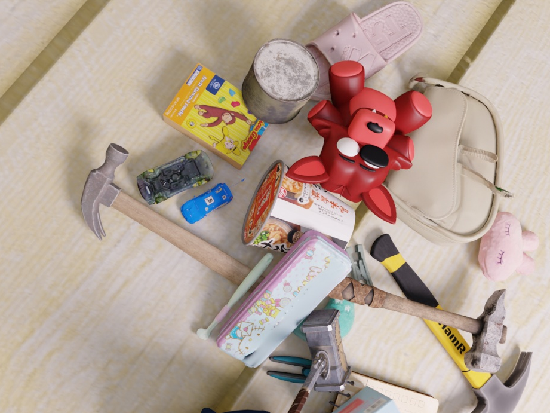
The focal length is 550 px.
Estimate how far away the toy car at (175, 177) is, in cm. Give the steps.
Endpoints: (139, 192), (210, 162)
Actual size ≈ 10.6 cm
Apparent size = √((210 − 139)² + (192 − 162)²) = 77 px
Depth = focal length × actual size / apparent size = 550 × 10.6 / 77 = 75.7 cm
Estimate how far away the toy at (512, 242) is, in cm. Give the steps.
Endpoints: (503, 211), (503, 280)
Actual size ≈ 10.6 cm
Apparent size = 280 − 211 = 69 px
Depth = focal length × actual size / apparent size = 550 × 10.6 / 69 = 84.5 cm
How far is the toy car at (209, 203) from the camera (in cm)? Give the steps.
Endpoints: (182, 215), (229, 187)
Actual size ≈ 7.5 cm
Apparent size = √((229 − 182)² + (215 − 187)²) = 55 px
Depth = focal length × actual size / apparent size = 550 × 7.5 / 55 = 75.0 cm
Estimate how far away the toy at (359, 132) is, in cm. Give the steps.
Endpoints: (358, 62), (303, 182)
Actual size ≈ 17.7 cm
Apparent size = √((358 − 303)² + (182 − 62)²) = 132 px
Depth = focal length × actual size / apparent size = 550 × 17.7 / 132 = 73.8 cm
